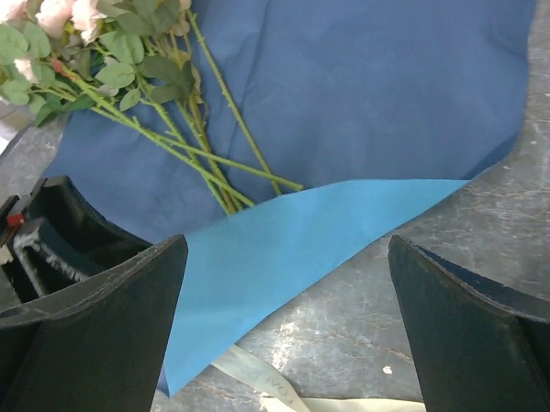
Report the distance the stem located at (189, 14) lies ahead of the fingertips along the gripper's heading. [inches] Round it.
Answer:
Around 14 in to go.
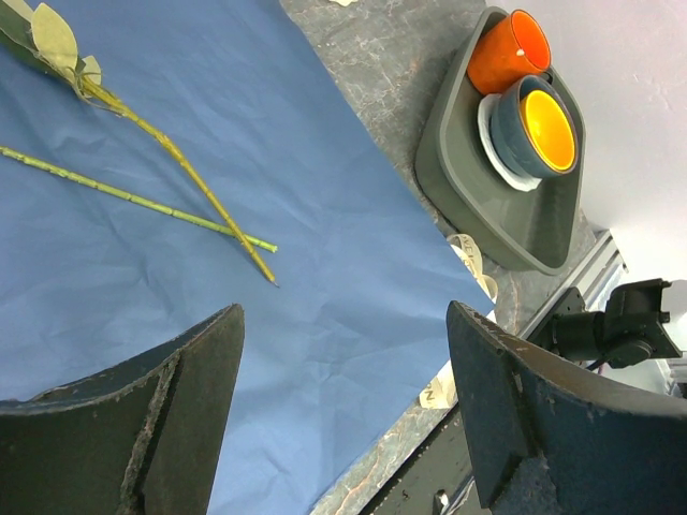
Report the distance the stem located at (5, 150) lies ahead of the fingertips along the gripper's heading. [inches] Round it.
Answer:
Around 5 in to go.
